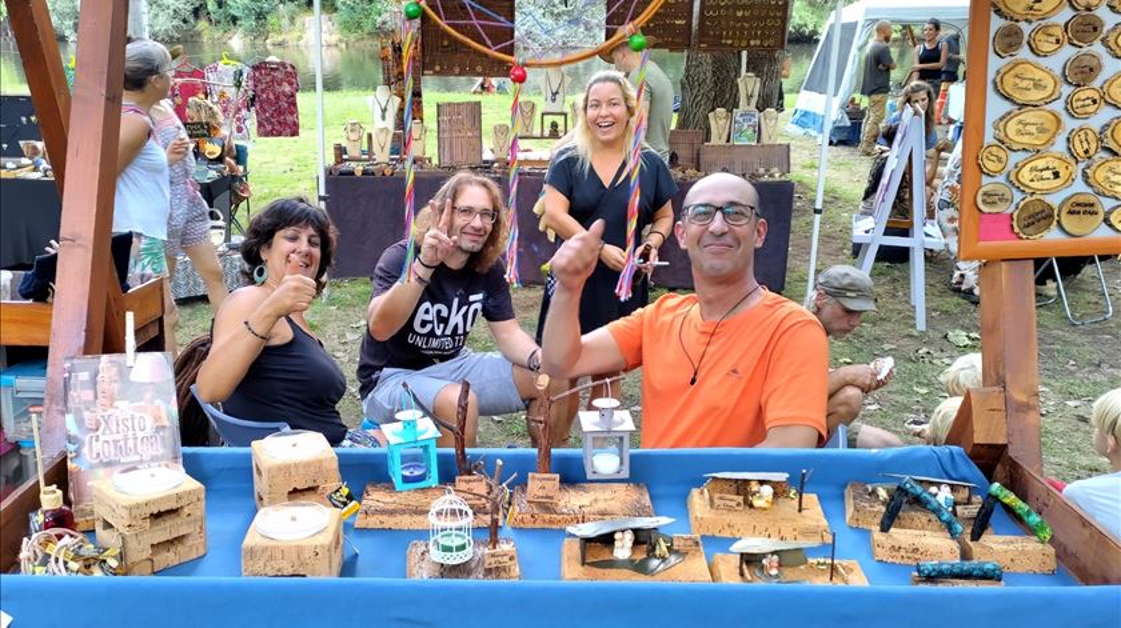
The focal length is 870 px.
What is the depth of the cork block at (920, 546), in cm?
156.7
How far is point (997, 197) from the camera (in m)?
1.877
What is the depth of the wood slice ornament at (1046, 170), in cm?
186.4
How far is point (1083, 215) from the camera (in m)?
1.890
